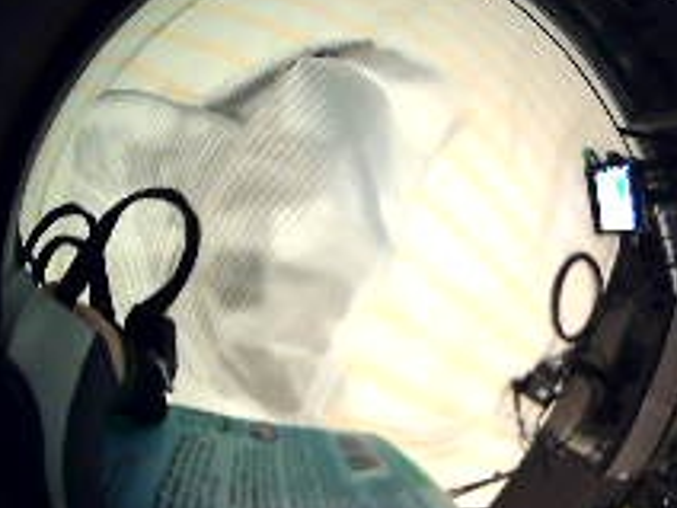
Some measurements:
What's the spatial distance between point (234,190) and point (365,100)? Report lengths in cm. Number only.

12.8

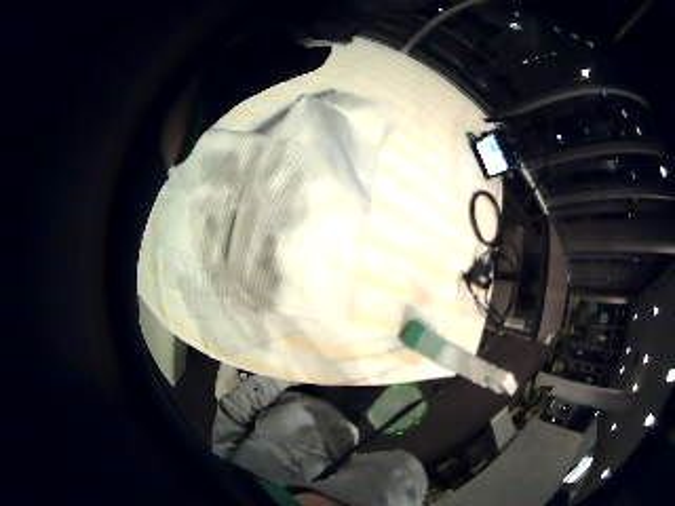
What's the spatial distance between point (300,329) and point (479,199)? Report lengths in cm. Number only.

50.3

